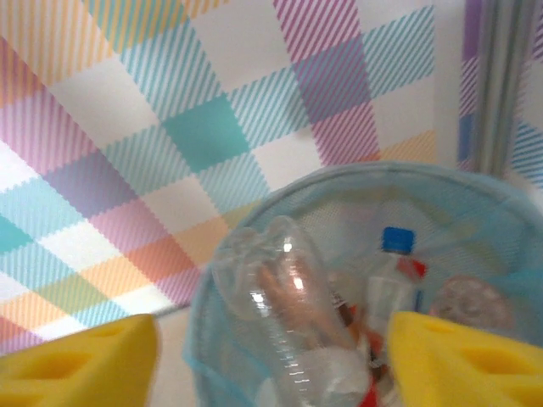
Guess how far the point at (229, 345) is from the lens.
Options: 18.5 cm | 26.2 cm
26.2 cm
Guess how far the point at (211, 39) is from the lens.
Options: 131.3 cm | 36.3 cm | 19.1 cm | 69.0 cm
36.3 cm
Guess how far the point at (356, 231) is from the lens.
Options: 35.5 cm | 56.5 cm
35.5 cm
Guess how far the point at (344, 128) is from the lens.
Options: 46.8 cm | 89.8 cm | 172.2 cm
46.8 cm
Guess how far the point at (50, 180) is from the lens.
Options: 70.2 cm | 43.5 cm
43.5 cm
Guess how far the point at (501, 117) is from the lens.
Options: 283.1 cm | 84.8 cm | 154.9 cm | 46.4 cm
46.4 cm
